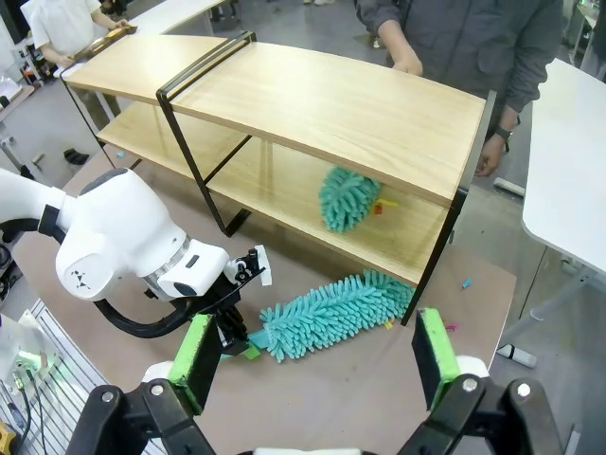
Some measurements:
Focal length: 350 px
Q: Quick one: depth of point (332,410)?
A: 0.474 meters
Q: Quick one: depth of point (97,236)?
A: 0.305 meters
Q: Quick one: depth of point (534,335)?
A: 1.234 meters
